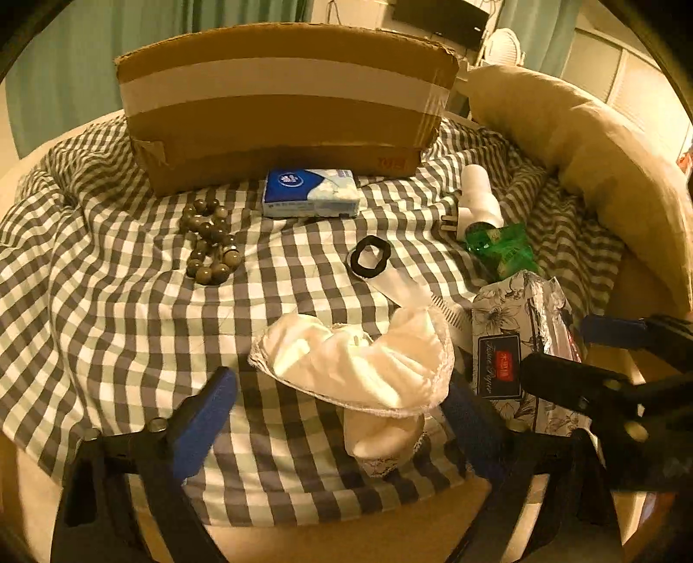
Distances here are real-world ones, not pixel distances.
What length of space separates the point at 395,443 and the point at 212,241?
0.172 m

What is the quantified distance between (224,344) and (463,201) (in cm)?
22.5

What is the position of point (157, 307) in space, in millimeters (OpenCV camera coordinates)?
(-110, 7, 136)

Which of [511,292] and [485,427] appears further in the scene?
[511,292]

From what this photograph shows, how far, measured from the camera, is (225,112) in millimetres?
147

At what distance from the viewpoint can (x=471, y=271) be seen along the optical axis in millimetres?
197

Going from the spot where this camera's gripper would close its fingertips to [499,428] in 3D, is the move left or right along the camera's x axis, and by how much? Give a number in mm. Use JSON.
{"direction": "right", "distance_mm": 53}

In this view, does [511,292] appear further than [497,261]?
No

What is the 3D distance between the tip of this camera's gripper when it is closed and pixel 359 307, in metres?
0.046

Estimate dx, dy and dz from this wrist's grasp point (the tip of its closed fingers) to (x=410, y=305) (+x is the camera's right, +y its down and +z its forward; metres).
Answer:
(0.048, -0.028, 0.041)

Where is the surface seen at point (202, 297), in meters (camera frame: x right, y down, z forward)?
(-0.083, 0.001, 0.150)

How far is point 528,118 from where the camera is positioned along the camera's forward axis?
0.281 meters

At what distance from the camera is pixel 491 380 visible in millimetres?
125

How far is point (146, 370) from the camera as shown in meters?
0.115

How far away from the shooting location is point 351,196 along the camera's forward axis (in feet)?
0.617

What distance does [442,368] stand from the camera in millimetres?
96

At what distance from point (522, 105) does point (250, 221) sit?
1.534ft

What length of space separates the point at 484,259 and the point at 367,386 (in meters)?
0.155

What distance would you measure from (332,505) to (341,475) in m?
0.017

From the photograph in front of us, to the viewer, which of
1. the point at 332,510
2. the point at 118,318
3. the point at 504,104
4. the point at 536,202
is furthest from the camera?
the point at 504,104

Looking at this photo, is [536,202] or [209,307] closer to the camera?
[209,307]

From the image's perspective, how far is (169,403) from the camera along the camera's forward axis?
4.22 inches

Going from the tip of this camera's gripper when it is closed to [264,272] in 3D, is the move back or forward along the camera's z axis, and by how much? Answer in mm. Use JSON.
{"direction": "forward", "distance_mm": 37}

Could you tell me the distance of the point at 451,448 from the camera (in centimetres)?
13.0

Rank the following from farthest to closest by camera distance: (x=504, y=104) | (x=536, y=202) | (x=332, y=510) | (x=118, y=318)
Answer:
(x=504, y=104) → (x=536, y=202) → (x=118, y=318) → (x=332, y=510)

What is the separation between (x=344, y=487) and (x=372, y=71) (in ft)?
0.871

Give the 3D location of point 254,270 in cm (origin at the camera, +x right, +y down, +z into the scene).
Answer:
(-5.4, -1.7, 16.8)
